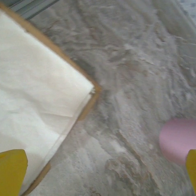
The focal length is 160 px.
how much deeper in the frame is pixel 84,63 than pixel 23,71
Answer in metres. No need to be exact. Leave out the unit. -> 0.06
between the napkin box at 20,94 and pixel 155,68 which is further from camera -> pixel 155,68
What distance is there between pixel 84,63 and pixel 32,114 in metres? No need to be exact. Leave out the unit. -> 0.14
